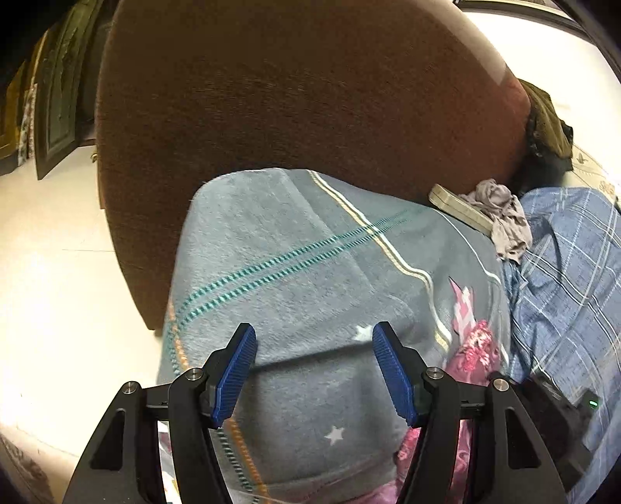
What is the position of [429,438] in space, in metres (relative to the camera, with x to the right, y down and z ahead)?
(0.030, 0.045, 0.044)

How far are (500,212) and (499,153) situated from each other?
4.55 inches

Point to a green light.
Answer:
[593, 403]

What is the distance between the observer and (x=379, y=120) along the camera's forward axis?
9.90 inches

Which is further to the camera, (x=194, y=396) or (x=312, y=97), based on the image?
(x=312, y=97)

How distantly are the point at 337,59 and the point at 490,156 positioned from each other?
328 millimetres

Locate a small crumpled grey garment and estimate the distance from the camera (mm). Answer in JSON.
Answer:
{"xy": [501, 216], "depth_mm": 348}

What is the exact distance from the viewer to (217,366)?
78 millimetres

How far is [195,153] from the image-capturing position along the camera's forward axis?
225 millimetres

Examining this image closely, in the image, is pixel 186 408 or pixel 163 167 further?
pixel 163 167

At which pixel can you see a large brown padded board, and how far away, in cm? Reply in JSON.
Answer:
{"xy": [290, 97], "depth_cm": 21.1}

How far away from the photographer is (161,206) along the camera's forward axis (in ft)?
0.83

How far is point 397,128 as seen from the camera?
26.3 centimetres

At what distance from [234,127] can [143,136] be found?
10.9 cm

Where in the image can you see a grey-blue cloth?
(295, 271)

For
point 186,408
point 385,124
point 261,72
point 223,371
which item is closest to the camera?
point 186,408

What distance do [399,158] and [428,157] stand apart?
0.05 m

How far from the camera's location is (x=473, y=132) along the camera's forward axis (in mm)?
282

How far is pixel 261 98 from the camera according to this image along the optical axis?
203 millimetres

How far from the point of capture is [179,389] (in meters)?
0.06

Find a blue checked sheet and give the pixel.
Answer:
(562, 271)

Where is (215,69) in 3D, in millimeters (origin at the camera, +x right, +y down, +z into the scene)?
(-99, -196, 166)

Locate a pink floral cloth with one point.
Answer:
[477,349]
